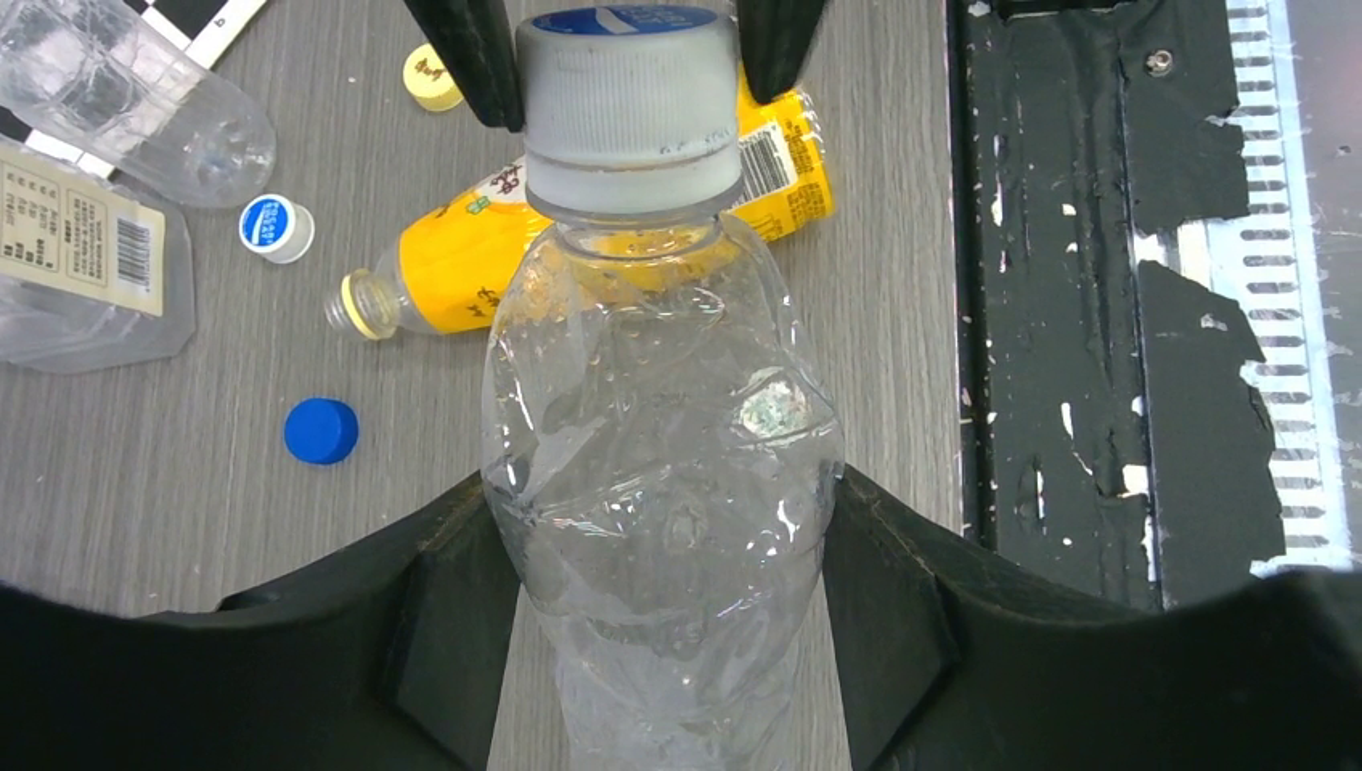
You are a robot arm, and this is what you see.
### If this image were a map with north pointing down, which of the small yellow cap at pixel <428, 81> or the plain blue cap at pixel <323, 424> would lie further north?
A. the small yellow cap
B. the plain blue cap
B

### Which vertical edge of the frame is the closest one to the small yellow cap at pixel <428, 81>, right or left?
A. left
B. right
A

